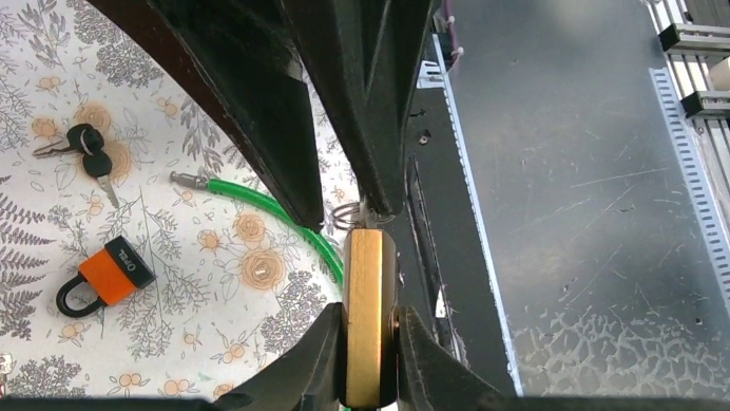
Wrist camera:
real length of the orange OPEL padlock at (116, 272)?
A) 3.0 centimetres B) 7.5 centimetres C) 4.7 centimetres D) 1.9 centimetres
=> B)
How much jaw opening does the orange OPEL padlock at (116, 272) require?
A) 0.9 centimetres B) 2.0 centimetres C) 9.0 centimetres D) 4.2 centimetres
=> D)
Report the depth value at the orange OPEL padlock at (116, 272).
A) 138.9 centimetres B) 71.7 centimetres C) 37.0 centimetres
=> C)
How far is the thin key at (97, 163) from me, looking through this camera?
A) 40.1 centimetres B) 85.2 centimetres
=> A)
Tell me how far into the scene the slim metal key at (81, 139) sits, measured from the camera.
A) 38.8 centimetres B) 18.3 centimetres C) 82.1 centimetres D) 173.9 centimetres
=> A)
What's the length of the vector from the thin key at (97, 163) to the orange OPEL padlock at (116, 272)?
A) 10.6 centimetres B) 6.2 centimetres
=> A)
